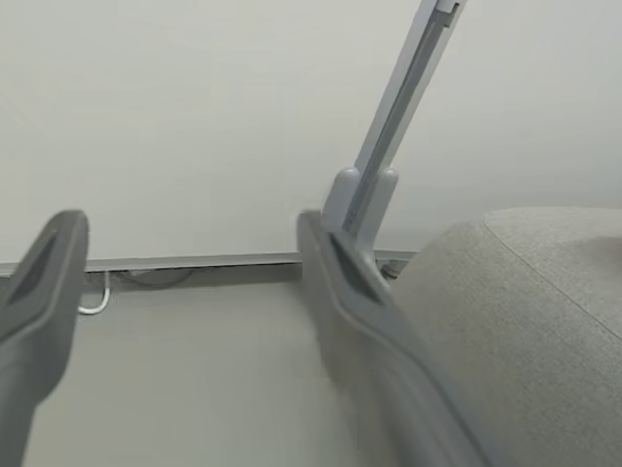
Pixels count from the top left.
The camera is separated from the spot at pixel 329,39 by 71 cm.
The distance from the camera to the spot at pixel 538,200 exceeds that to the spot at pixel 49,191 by 51 cm.
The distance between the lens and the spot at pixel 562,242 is 58 cm.
